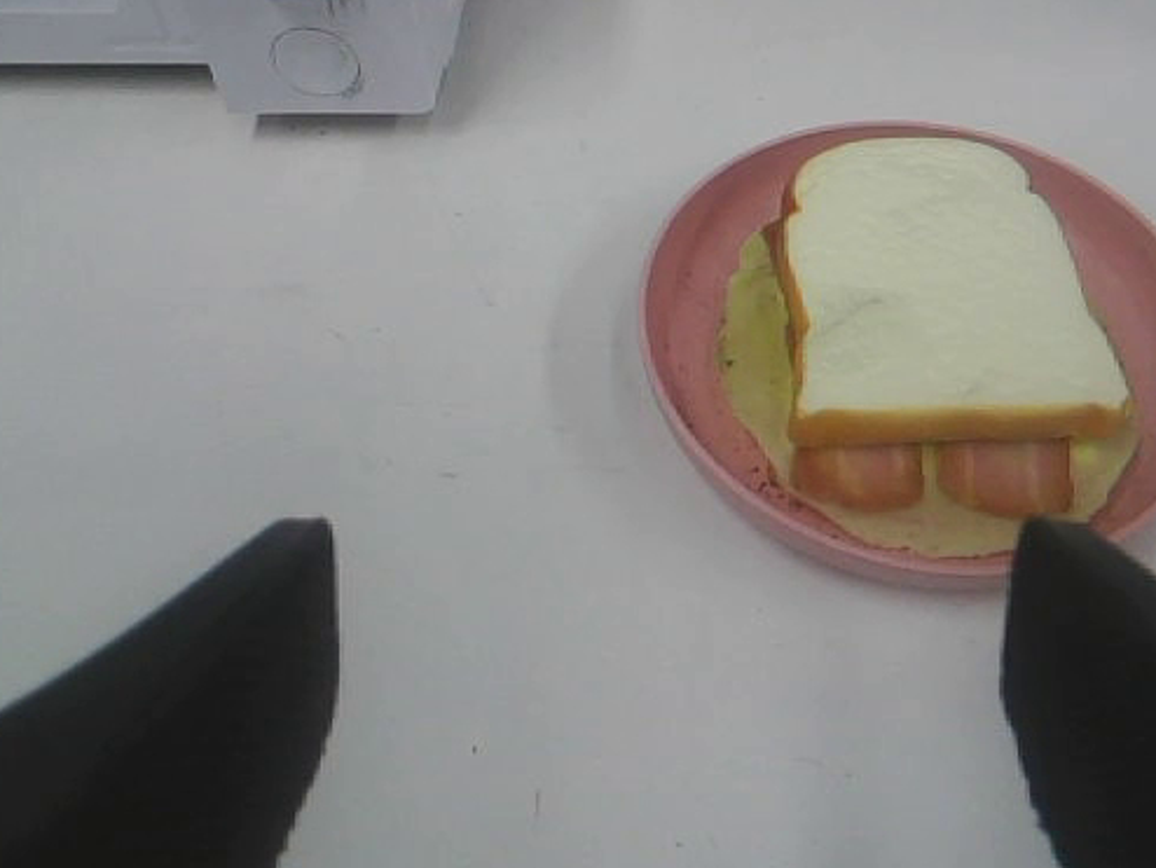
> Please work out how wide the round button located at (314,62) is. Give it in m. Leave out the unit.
0.036
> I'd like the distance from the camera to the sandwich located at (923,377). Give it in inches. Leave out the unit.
15.2
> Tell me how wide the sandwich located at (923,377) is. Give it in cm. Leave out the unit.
12.7
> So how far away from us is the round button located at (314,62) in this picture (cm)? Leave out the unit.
49.9
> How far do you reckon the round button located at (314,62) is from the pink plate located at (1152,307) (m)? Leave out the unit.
0.355
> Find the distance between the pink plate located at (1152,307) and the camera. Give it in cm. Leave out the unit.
45.0
